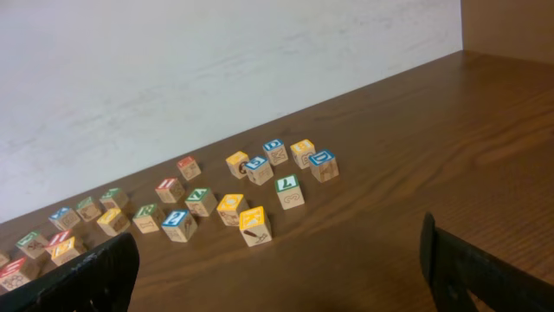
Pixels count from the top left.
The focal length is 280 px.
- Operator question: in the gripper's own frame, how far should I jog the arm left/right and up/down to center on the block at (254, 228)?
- left 2.3 cm / down 13.9 cm
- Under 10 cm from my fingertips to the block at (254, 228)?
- no
